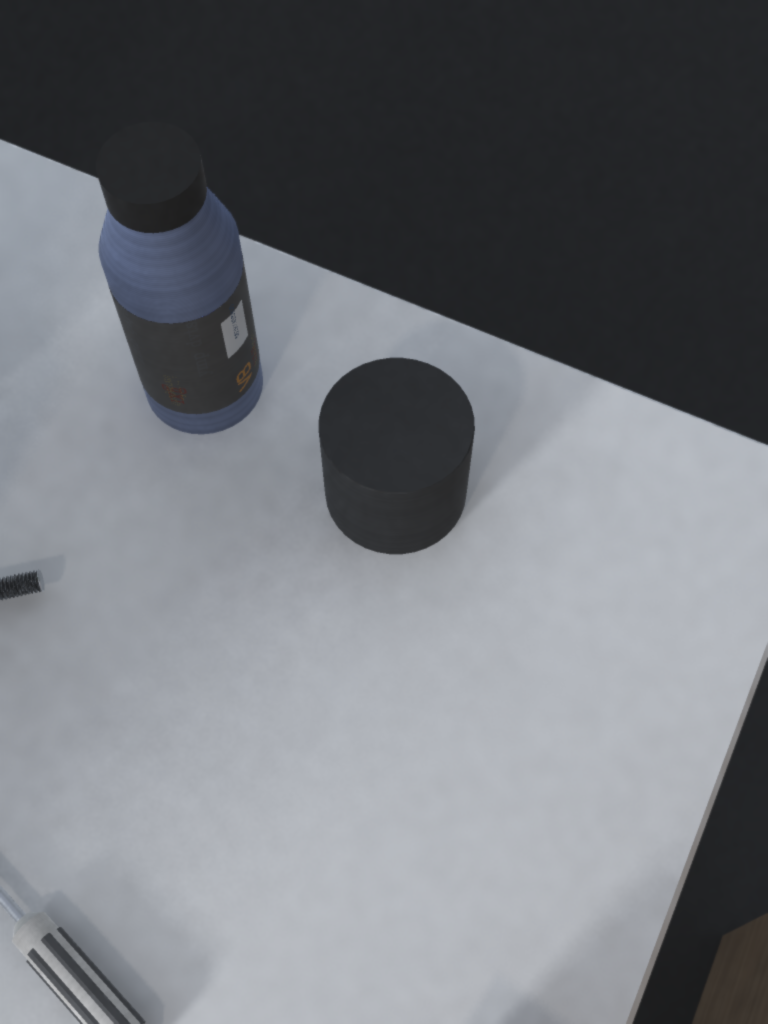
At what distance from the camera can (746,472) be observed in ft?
1.485

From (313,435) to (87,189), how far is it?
0.147 meters

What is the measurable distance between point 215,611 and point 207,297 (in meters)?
0.109

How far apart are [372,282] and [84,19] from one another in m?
0.575

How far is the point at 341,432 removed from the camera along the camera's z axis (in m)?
0.405

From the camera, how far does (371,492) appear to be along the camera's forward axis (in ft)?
1.304

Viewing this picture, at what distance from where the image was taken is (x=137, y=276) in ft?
1.244

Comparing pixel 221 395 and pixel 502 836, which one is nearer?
pixel 502 836

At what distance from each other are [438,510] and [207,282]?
0.105m

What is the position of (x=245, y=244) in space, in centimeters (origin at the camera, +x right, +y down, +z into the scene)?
(-5.5, -10.6, 49.6)

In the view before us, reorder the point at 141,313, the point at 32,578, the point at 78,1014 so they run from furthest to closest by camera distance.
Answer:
the point at 32,578 → the point at 141,313 → the point at 78,1014

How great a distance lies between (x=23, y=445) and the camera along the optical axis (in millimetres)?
458

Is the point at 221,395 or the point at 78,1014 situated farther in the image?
the point at 221,395

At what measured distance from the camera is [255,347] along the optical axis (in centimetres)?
44.3

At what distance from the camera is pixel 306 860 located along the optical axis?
39.5 centimetres

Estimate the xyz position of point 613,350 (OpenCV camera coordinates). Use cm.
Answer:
(26.6, -18.7, 145.6)

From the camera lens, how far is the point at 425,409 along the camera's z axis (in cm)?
40.8
